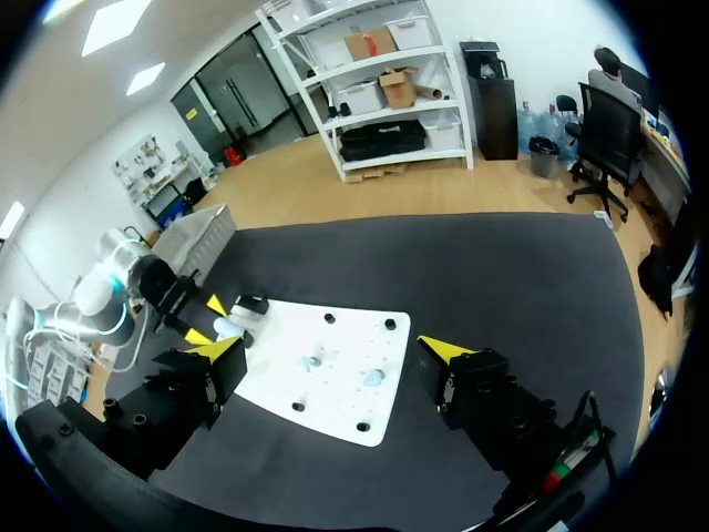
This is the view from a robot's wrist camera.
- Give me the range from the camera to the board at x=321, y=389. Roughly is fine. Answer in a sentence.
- I'd estimate 24cm.
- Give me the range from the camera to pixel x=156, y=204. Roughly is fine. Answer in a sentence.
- I'd estimate 322cm.
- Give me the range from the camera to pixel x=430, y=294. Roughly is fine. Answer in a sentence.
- I'd estimate 28cm.
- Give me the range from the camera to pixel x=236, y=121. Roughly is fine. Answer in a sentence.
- I'd estimate 354cm.
